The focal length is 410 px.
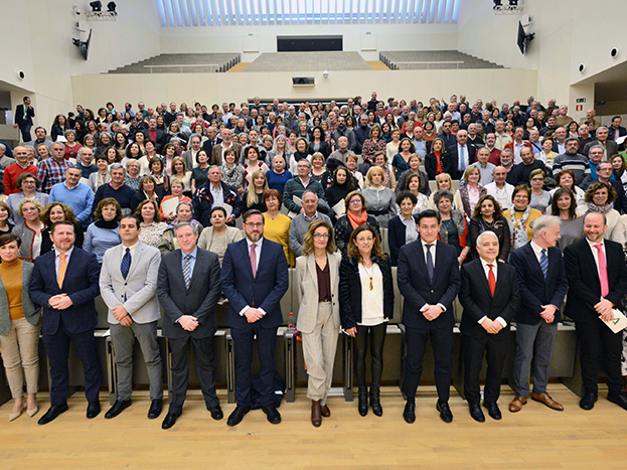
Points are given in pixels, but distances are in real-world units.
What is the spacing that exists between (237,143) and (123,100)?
10625 millimetres

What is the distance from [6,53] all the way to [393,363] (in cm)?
1240

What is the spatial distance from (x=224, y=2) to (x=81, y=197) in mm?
20239

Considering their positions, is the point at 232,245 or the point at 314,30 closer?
the point at 232,245

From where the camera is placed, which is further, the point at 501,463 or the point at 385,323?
the point at 385,323

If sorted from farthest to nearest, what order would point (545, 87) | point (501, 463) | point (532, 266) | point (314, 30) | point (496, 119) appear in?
point (314, 30), point (545, 87), point (496, 119), point (532, 266), point (501, 463)

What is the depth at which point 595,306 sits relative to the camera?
9.11ft

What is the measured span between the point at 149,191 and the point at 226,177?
0.89 meters

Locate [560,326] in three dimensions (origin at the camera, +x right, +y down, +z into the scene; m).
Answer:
(1.88, 0.70, 3.05)

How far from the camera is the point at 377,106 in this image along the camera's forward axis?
29.0 feet

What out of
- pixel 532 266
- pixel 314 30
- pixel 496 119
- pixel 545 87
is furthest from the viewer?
pixel 314 30

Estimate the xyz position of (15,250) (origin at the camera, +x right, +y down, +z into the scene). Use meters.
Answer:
(-2.03, 0.10, 2.82)

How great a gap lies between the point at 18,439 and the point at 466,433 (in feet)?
9.42

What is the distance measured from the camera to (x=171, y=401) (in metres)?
2.82

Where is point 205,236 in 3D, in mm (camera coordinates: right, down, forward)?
(-883, 8, 3358)

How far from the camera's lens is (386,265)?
280 cm

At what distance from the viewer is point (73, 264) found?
2851 millimetres

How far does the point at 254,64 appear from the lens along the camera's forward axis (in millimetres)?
16892

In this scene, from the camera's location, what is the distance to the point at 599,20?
9796mm

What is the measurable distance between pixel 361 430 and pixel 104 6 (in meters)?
18.0

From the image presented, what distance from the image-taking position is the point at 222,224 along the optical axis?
333cm

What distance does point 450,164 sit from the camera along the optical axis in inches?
217

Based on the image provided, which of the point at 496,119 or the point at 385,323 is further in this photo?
the point at 496,119
